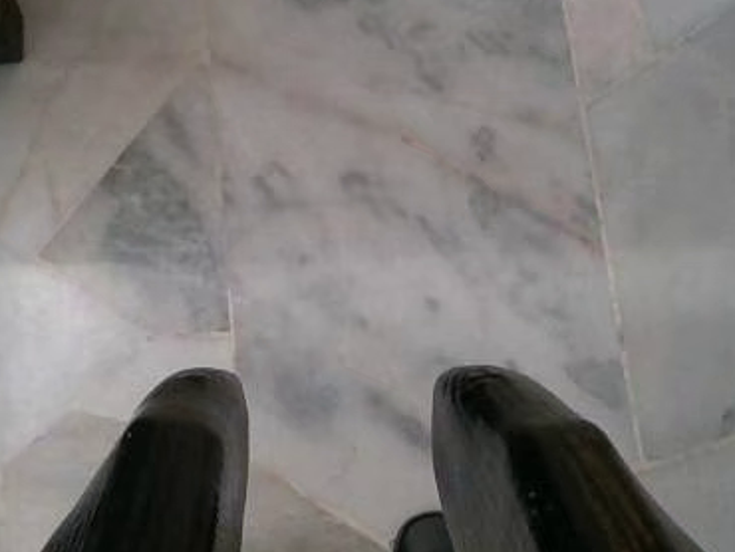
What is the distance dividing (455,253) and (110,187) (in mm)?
315

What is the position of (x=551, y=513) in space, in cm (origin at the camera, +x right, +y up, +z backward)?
(1.5, -1.9, -6.6)

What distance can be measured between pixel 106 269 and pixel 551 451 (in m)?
0.682

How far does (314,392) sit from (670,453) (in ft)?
0.951

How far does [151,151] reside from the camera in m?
0.729

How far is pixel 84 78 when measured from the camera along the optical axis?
2.461ft

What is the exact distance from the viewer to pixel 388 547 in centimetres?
64.8

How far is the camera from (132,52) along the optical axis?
752 mm

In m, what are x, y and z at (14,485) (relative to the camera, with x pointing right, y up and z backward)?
(-0.308, -0.183, -0.669)

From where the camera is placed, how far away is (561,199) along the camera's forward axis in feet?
2.335

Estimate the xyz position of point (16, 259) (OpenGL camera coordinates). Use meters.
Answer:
(-0.321, 0.016, -0.713)

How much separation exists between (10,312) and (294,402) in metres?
0.273

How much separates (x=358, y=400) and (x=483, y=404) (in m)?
0.596

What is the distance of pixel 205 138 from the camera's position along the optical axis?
2.393 ft

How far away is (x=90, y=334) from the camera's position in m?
0.694

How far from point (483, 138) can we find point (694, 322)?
0.232m

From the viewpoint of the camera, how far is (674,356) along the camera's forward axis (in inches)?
26.94

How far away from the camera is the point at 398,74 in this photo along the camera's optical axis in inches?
29.10
